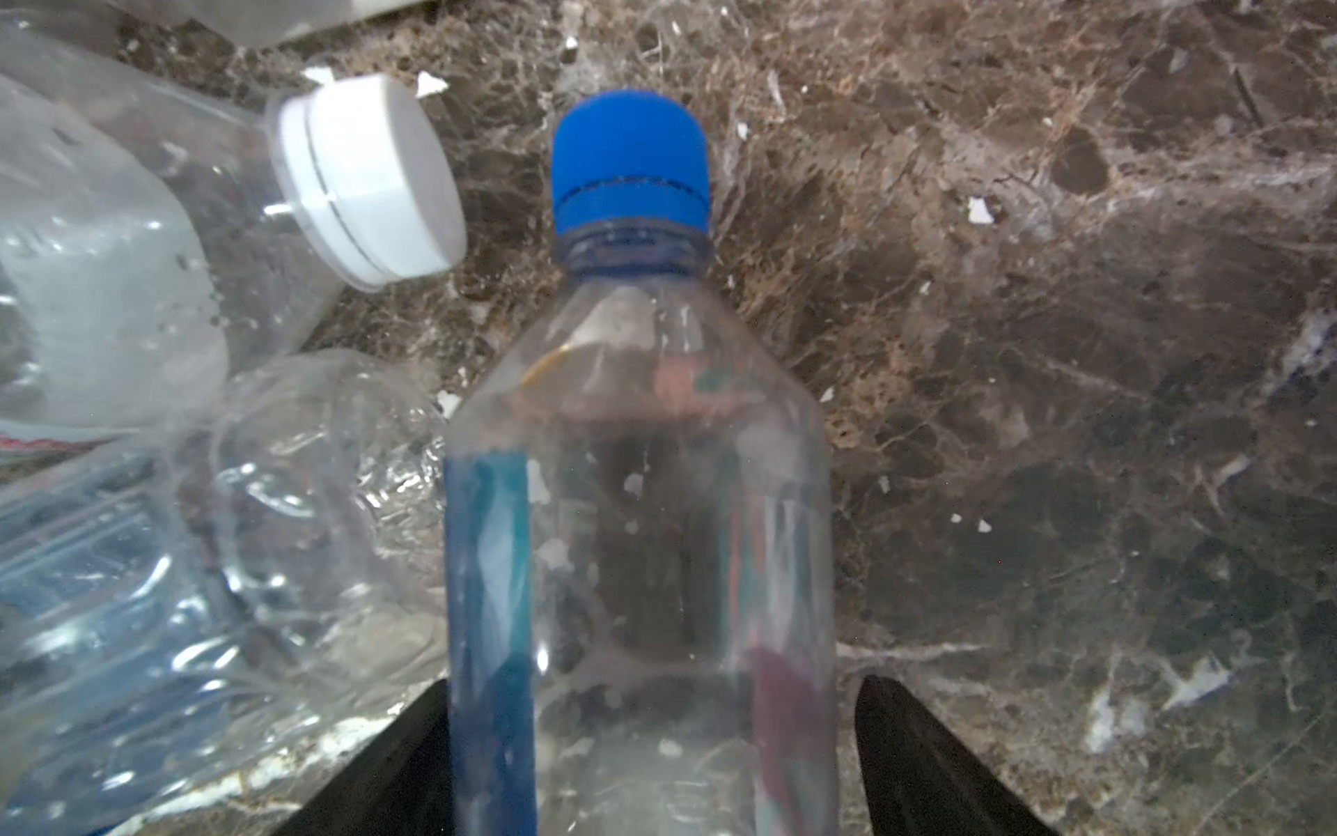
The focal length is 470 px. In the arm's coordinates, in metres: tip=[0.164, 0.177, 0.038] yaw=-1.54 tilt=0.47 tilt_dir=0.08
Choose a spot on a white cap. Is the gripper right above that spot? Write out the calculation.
White cap: at (370, 182)
Where the gripper would land: (660, 635)
Error right in the picture ≈ -0.047 m
Error up in the picture ≈ 0.089 m
Picture right, in the arm's axes = (cos(yaw), sin(yaw)) = (cos(-1.54), sin(-1.54)) = (0.031, -1.000)
Picture up, in the arm's axes = (-sin(yaw), cos(yaw)) = (1.000, 0.031)
Move = error right · picture right + error up · picture up = -0.047 · (0.031, -1.000) + 0.089 · (1.000, 0.031) = (0.088, 0.050) m
New position = tip + move = (0.164, 0.177) + (0.088, 0.050) = (0.252, 0.227) m
Distance to move = √(0.088² + 0.050²) = 0.101 m
Lined up (within 0.02 m)? 0.101 ≥ 0.02, so no
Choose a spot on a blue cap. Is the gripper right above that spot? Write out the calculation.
Blue cap: at (629, 166)
Where the gripper would land: (660, 635)
Error right in the picture ≈ -0.003 m
Error up in the picture ≈ 0.091 m
Picture right, in the arm's axes = (cos(yaw), sin(yaw)) = (cos(-1.54), sin(-1.54)) = (0.031, -1.000)
Picture up, in the arm's axes = (-sin(yaw), cos(yaw)) = (1.000, 0.031)
Move = error right · picture right + error up · picture up = -0.003 · (0.031, -1.000) + 0.091 · (1.000, 0.031) = (0.091, 0.006) m
New position = tip + move = (0.164, 0.177) + (0.091, 0.006) = (0.255, 0.183) m
Distance to move = √(0.091² + 0.006²) = 0.091 m
Lined up (within 0.02 m)? 0.091 ≥ 0.02, so no
